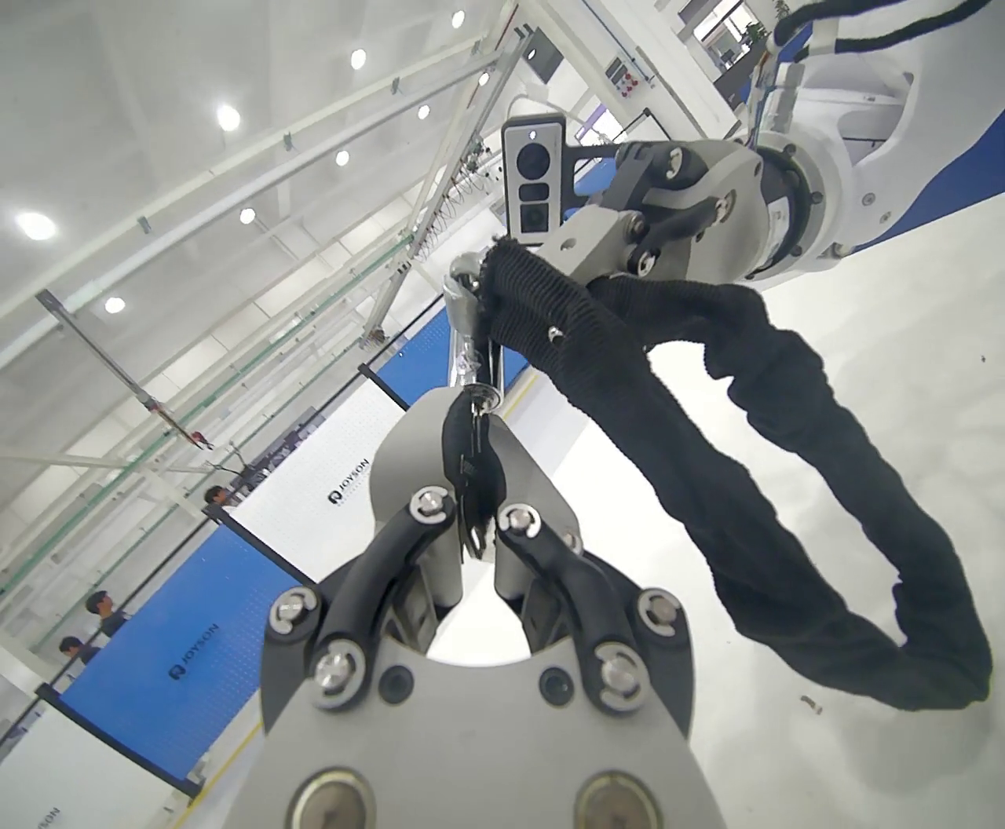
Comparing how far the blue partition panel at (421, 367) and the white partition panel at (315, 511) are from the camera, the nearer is the white partition panel.
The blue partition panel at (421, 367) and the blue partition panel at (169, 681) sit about 274.3 cm from each other.
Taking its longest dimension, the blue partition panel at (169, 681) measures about 139.7 cm.
